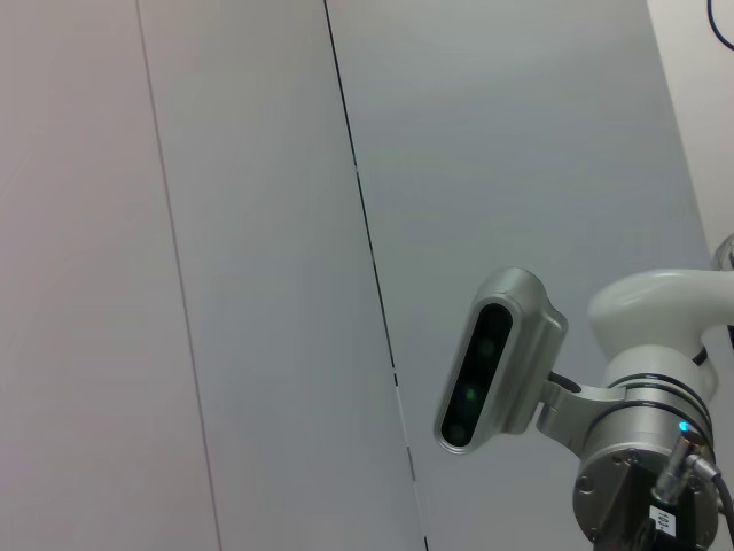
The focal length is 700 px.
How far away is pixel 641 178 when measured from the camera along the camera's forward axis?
819 millimetres

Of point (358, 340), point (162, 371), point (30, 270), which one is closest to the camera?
point (30, 270)

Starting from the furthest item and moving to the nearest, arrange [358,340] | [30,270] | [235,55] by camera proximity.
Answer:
[358,340], [235,55], [30,270]

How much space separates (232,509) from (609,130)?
0.59m

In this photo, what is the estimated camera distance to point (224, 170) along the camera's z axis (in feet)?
2.25

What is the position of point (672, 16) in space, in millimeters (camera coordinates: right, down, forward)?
(726, -608, 1637)

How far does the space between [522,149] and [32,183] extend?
58.6 centimetres

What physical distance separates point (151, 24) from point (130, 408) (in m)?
0.34

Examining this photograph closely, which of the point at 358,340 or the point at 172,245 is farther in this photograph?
the point at 358,340

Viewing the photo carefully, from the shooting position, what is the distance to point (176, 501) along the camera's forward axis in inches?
21.65

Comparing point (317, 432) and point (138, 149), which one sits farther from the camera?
point (317, 432)

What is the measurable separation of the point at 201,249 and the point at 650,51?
1.825 feet

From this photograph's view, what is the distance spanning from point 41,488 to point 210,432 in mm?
172

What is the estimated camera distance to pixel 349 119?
3.171 feet

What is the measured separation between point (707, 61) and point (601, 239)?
1.02 metres

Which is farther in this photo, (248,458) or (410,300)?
(410,300)

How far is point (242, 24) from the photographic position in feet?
2.52

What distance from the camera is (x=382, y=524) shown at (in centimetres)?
86.4

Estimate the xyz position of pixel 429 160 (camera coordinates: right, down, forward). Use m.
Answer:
(0.092, -0.156, 0.921)

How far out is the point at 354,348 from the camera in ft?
2.89

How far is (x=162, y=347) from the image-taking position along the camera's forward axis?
564mm

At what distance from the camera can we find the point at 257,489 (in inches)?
25.55

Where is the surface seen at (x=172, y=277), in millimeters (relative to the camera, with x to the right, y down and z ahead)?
(-157, -1, 590)
